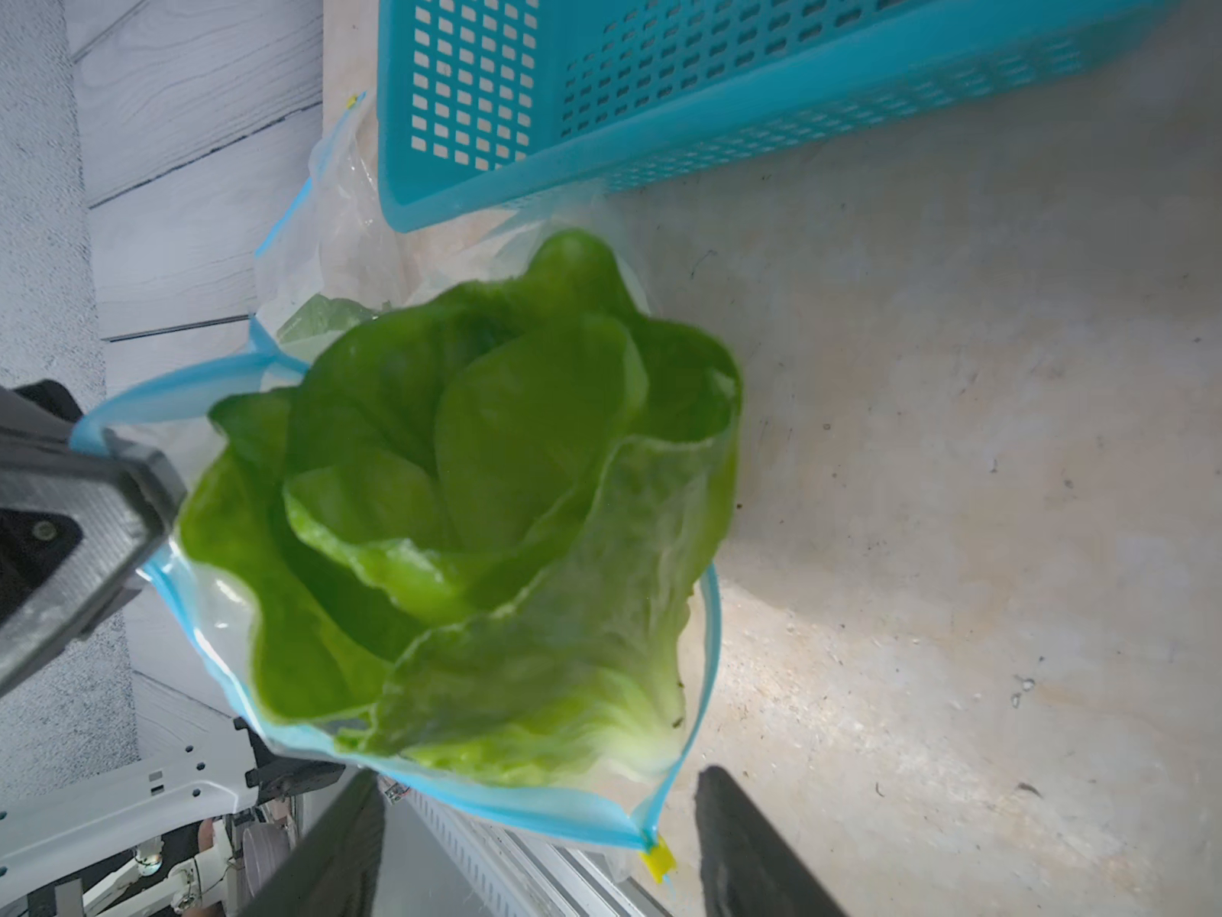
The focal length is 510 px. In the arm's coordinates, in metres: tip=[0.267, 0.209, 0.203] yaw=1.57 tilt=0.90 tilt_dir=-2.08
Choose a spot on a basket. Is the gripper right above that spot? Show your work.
Basket: at (531, 93)
Where the gripper would land: (871, 591)
Offset right in the image ≈ -0.195 m
Offset up in the image ≈ 0.266 m
Image right, in the arm's axes = (cos(yaw), sin(yaw)) = (cos(1.57), sin(1.57)) = (0.001, 1.000)
Image up, in the arm's axes = (-sin(yaw), cos(yaw)) = (-1.000, 0.001)
Move = offset right * image right + offset up * image up = -0.195 * (0.001, 1.000) + 0.266 * (-1.000, 0.001) = (-0.266, -0.195) m
Target = tip + move = (0.267, 0.209) + (-0.266, -0.195) = (0.001, 0.014) m
Length of the move = sqrt((-0.266)^2 + (-0.195)^2) = 0.330 m
Lined up (within 0.02 m)? 0.330 >= 0.02, so no
